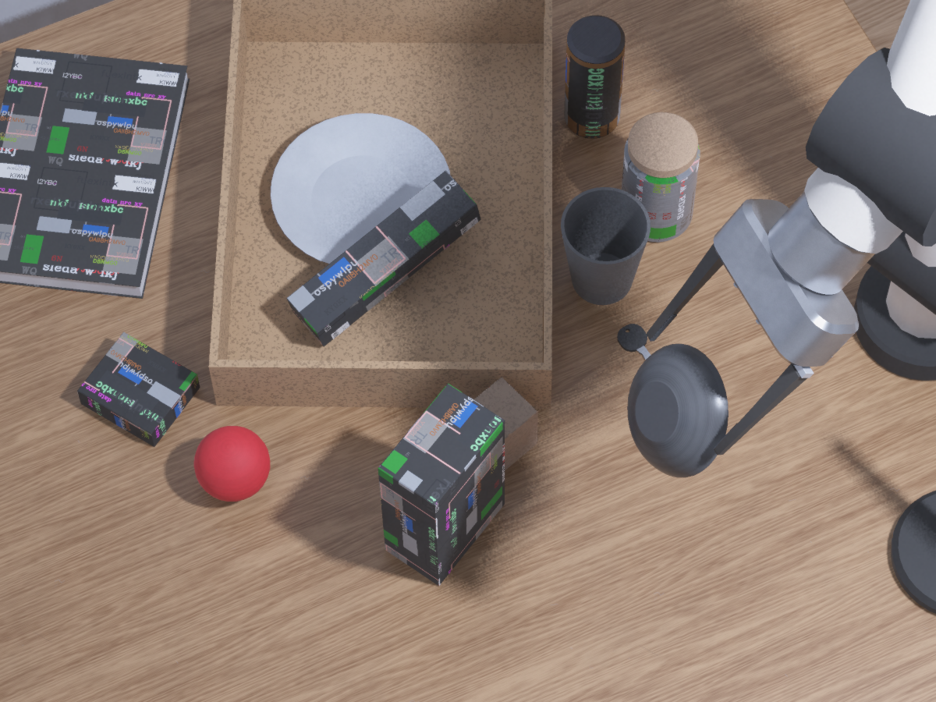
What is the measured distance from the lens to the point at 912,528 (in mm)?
2374

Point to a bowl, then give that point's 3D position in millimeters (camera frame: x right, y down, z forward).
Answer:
[678,410], at (156, 44, 2027)

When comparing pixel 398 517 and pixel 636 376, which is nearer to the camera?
pixel 636 376

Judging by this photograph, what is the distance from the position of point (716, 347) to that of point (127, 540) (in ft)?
1.83

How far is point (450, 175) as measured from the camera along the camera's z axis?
8.418 ft

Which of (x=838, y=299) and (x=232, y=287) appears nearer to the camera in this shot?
(x=838, y=299)

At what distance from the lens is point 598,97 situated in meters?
2.52

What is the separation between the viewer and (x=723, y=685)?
2.33m

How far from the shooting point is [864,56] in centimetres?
262.8

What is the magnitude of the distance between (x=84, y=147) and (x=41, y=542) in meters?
0.40

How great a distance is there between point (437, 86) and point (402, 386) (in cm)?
34.5

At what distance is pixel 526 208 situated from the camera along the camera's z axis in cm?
254.8

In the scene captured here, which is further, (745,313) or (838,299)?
(745,313)

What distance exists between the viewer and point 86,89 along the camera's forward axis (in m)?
2.59

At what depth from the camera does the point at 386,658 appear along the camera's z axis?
7.681 feet

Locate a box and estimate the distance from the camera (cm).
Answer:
(443, 483), 223.4 cm

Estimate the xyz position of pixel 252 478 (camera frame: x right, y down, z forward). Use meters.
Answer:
(-0.187, 0.110, 2.369)

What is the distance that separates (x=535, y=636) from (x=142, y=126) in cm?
62.5

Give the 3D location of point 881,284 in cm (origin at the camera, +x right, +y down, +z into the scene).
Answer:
(37.3, -6.0, 246.9)
